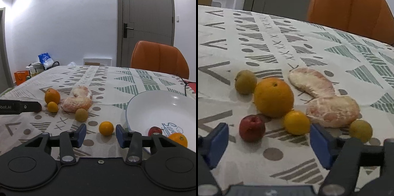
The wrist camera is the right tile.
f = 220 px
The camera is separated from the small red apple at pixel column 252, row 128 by 7.2 in.
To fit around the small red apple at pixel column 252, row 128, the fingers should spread 0.9 in.
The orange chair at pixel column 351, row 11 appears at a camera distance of 33.2 in.
